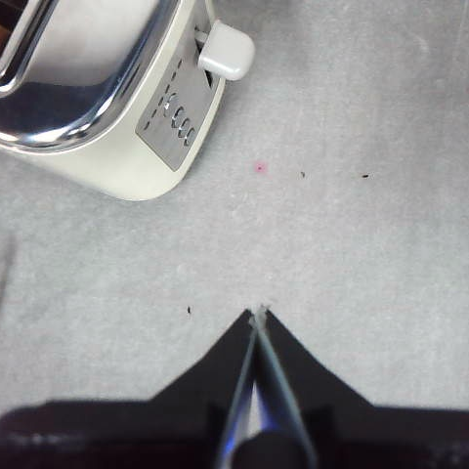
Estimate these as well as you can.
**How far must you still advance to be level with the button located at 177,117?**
Approximately 15.4 cm.

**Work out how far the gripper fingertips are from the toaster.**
The toaster is 12.3 cm away.

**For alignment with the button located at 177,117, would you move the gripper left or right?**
Left, that's it.

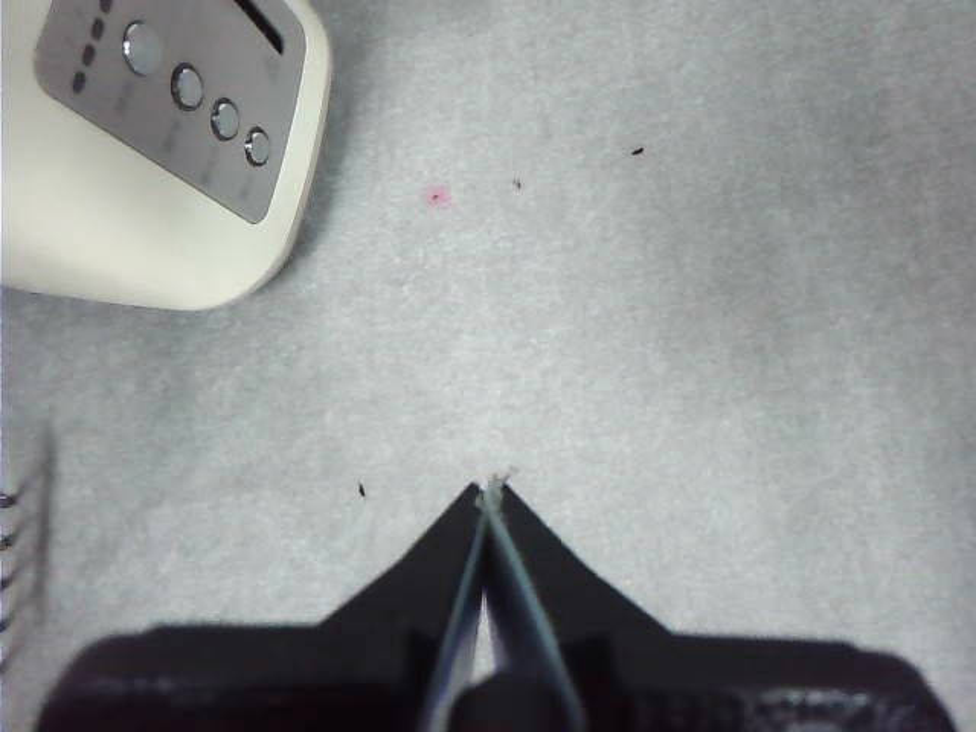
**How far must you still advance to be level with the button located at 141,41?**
Approximately 9.5 cm.

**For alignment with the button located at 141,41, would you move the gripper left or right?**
Left, that's it.

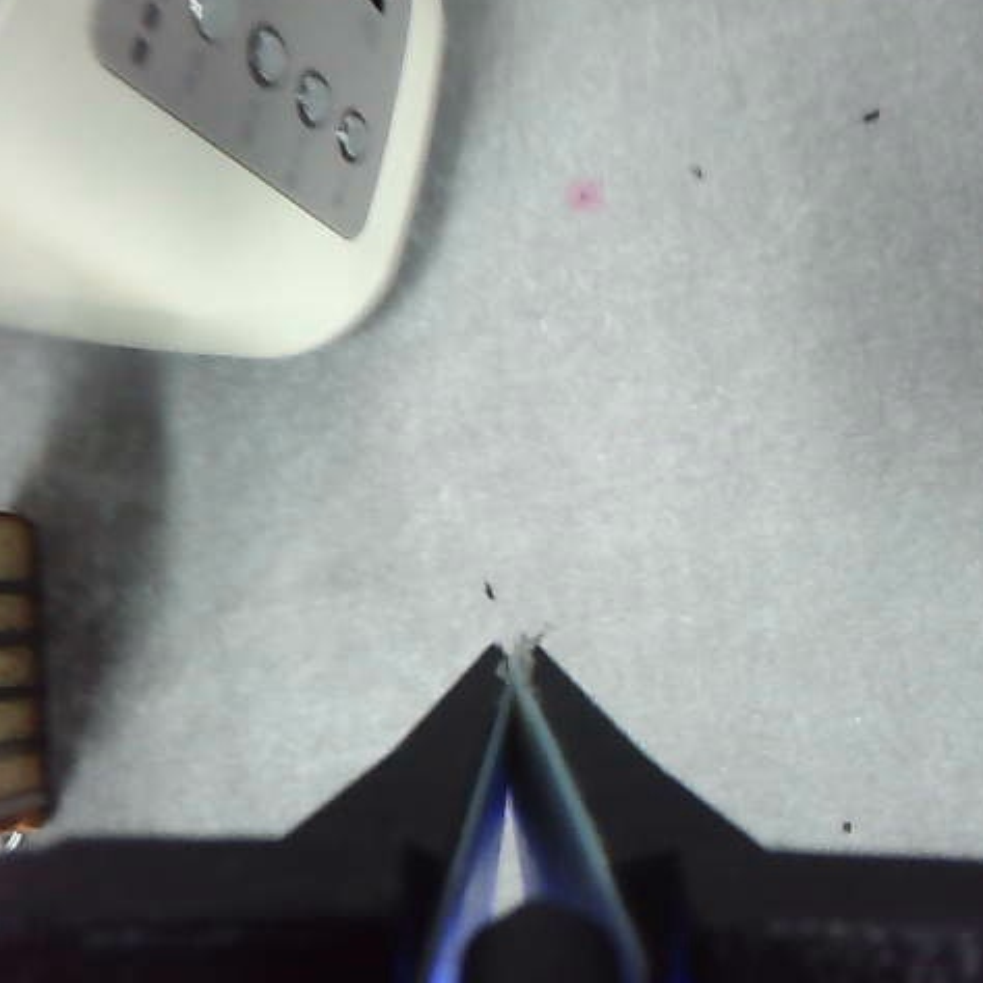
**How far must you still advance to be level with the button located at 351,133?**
Approximately 16.1 cm.

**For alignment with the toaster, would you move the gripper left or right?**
Left, that's it.

